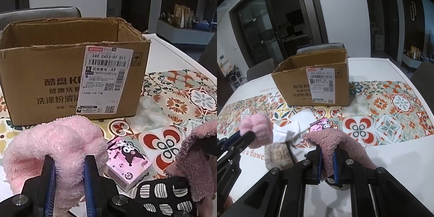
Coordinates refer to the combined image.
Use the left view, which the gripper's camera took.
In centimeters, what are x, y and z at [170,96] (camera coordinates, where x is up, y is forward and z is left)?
(2.7, 46.0, -14.5)

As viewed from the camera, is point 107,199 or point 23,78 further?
point 23,78

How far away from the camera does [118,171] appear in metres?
0.262

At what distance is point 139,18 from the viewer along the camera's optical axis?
3009mm

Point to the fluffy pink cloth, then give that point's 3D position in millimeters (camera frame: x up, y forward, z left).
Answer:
[58,146], at (-20, 106, 26)

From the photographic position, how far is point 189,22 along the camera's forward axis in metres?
2.306

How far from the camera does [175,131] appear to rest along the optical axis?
1.215 ft

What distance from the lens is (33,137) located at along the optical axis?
0.109m

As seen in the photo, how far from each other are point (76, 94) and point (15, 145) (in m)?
0.213

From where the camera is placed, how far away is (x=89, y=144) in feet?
0.399

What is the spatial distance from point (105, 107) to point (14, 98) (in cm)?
15.3

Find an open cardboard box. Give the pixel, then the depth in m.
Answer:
[72,69], 0.289 m

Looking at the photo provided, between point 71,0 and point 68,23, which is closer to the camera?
point 68,23

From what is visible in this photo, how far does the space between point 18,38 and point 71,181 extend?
1.158 feet

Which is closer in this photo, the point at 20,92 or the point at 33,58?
the point at 33,58

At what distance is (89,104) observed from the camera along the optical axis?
0.340 meters

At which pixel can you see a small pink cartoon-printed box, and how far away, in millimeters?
[127, 163], 272 millimeters

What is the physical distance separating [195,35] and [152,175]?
2.543 metres

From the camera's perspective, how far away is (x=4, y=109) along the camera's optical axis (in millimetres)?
368

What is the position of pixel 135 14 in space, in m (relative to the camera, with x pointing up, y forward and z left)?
(1.507, 3.085, -0.495)
